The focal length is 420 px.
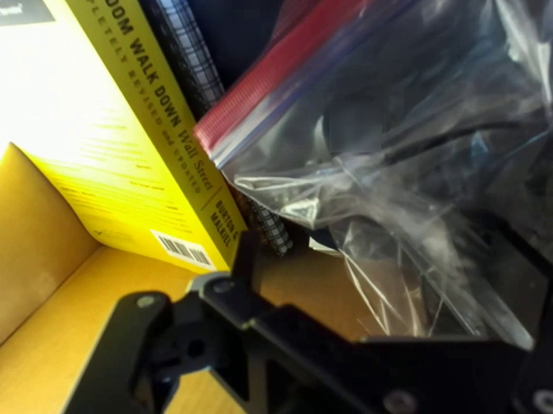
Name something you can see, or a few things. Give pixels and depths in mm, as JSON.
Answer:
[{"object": "book", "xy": [118, 158], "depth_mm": 249}, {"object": "cover", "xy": [101, 179], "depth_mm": 283}]

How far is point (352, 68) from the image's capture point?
0.536ft

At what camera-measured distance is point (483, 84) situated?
0.498 feet

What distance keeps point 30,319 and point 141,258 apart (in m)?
0.098

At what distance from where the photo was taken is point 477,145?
16.1 centimetres

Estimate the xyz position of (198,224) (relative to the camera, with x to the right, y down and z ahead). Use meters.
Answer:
(-0.046, 0.010, 0.254)

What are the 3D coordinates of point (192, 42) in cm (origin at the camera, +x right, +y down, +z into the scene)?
(-4.0, -7.9, 20.4)

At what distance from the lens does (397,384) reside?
0.072 meters

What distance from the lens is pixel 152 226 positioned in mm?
292

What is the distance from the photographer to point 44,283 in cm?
35.9

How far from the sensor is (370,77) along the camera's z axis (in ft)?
0.543

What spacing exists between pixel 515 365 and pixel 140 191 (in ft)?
0.742

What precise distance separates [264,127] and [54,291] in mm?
276

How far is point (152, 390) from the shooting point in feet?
0.278

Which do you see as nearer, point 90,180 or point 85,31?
point 85,31

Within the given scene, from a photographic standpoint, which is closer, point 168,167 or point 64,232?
point 168,167

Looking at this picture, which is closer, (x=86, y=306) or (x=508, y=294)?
(x=508, y=294)

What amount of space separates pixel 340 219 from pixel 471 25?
96 mm
